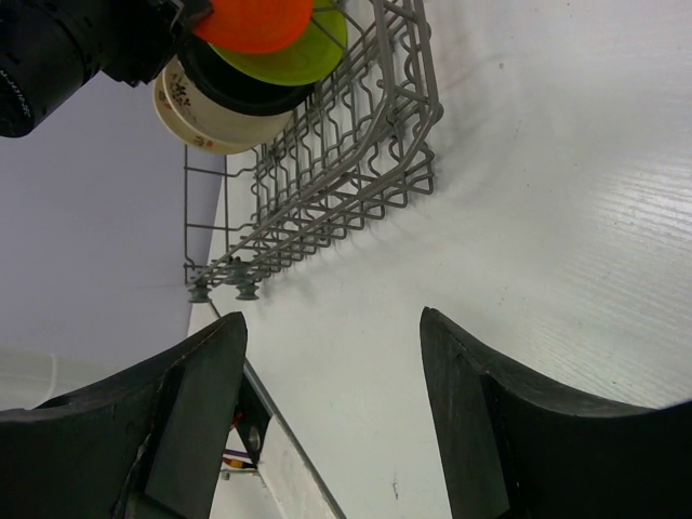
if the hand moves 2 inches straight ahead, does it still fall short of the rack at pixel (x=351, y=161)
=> yes
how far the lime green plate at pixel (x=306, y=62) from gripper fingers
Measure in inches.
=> 12.9
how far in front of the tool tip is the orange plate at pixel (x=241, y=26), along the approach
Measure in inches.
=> 11.5
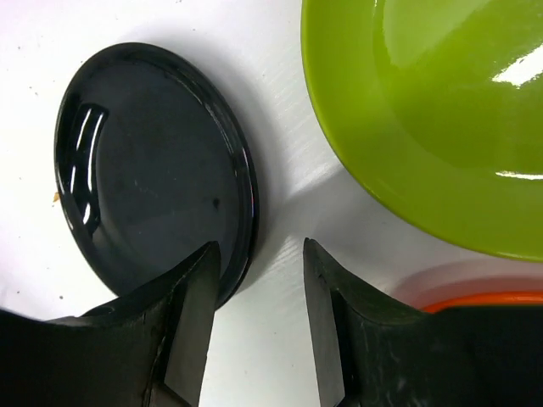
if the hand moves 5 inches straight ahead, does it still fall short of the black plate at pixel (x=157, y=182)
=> no
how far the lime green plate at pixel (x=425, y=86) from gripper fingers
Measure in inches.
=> 3.6
